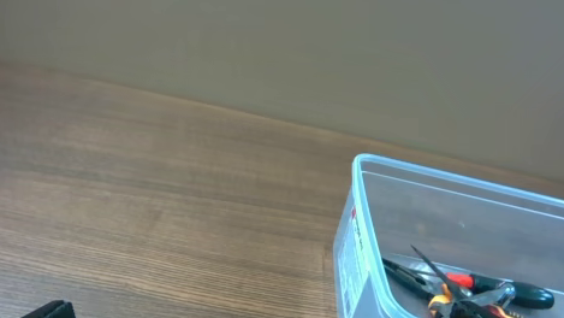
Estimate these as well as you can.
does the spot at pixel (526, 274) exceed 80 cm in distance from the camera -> no
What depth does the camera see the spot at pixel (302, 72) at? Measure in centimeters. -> approximately 59.1 cm
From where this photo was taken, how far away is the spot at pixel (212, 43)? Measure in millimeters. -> approximately 572 mm
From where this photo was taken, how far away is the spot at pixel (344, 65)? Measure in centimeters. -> approximately 58.5 cm
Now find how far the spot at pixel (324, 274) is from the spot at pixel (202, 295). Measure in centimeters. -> approximately 11.3 cm
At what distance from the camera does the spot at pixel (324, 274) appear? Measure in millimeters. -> approximately 348 mm
